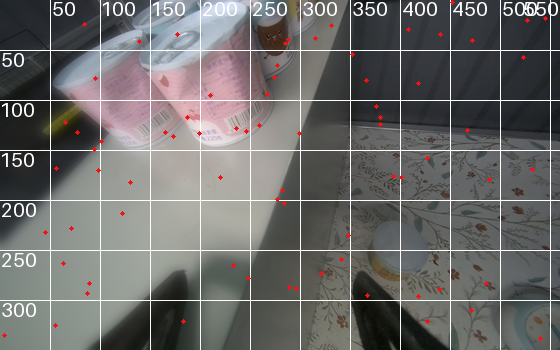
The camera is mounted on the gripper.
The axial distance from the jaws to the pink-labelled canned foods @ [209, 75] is 6.2cm.
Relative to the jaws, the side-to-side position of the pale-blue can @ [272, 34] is 0.5cm to the right.
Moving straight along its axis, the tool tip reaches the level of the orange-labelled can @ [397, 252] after 15.8cm.
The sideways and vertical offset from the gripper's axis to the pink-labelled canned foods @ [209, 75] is 3.3cm to the left and 8.2cm up.
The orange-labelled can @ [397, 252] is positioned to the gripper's right.
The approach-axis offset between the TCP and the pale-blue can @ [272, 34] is 13.3cm.
